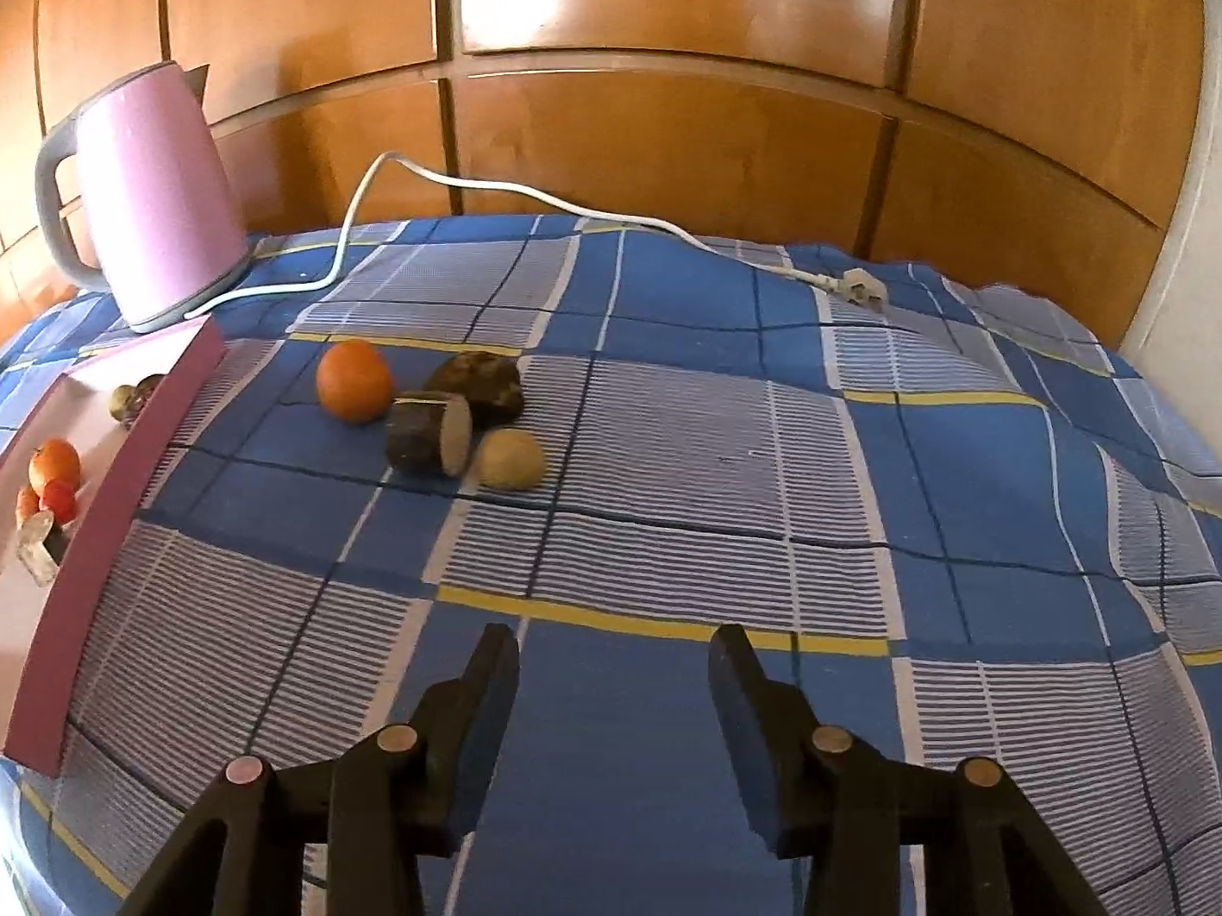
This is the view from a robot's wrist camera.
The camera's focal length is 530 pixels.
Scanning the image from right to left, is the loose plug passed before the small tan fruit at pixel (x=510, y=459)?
Yes
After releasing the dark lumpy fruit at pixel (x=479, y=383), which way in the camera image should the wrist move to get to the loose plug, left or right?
Right
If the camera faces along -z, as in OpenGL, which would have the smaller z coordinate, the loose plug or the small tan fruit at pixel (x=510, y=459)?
The loose plug
